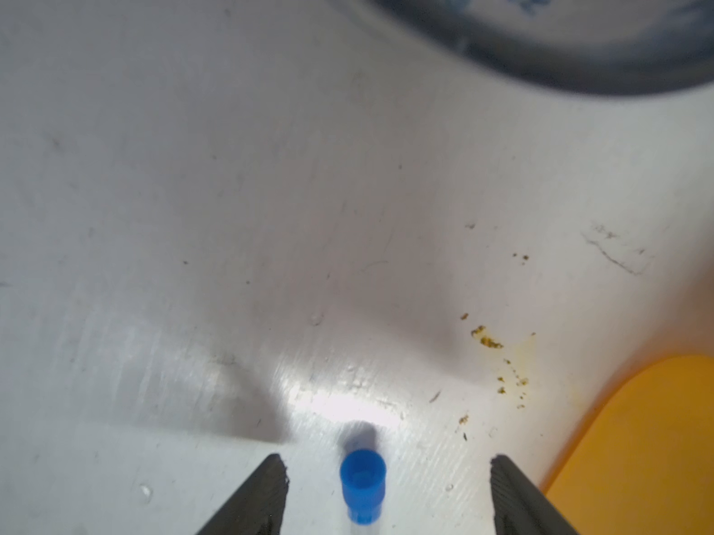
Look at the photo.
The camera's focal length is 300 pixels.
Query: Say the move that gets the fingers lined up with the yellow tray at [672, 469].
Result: Move 10.6 centimetres right and 1.3 centimetres down to align with the yellow tray.
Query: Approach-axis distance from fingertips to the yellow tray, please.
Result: Looks like 0.6 centimetres.
